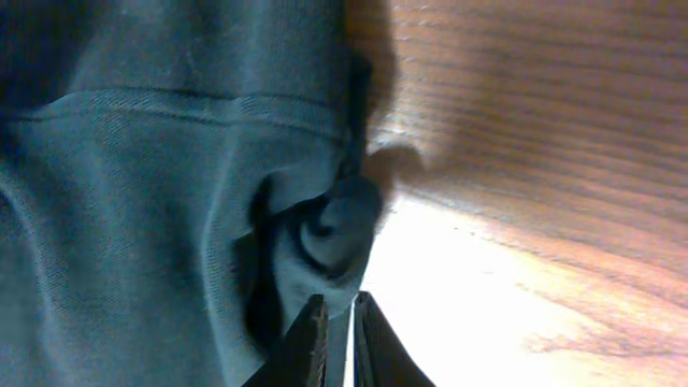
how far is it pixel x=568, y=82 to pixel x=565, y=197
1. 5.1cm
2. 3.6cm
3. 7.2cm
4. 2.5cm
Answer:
2.
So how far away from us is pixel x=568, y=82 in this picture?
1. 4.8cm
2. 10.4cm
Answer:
2.
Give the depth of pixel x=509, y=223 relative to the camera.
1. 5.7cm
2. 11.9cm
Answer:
2.
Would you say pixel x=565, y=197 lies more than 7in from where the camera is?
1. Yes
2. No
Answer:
2.
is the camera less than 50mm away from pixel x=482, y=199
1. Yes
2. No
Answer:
2.
